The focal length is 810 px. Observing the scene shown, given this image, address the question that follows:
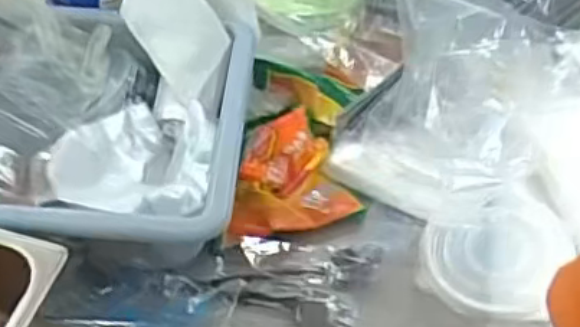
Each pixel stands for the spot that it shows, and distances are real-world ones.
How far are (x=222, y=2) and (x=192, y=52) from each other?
6.6cm

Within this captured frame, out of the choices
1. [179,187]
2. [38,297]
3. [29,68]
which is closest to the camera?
[38,297]

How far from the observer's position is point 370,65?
0.838 metres

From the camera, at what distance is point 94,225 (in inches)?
24.90

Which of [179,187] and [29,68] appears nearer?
[179,187]

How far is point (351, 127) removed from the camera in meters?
0.780

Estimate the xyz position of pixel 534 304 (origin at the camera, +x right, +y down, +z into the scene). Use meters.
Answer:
(0.204, 0.118, 0.669)

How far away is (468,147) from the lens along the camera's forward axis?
0.760 m

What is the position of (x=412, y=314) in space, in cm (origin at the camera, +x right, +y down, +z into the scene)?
(10.5, 13.0, 68.7)

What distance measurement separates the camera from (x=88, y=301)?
670 millimetres

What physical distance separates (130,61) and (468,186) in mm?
344

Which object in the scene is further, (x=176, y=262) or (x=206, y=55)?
(x=206, y=55)

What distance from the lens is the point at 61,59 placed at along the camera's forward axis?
0.758m

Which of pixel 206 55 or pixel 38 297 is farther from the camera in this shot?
pixel 206 55

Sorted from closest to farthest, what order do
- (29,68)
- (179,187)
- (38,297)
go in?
(38,297), (179,187), (29,68)

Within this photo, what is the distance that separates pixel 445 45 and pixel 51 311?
419 millimetres

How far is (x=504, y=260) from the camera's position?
2.255 ft

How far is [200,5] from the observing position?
30.75 inches

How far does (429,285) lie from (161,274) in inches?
9.06

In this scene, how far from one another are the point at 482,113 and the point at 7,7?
46.3 centimetres

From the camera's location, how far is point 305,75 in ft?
2.673

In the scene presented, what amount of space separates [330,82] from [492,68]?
159 millimetres

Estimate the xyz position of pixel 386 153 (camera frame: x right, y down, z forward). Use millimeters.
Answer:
(90, -9, 759)
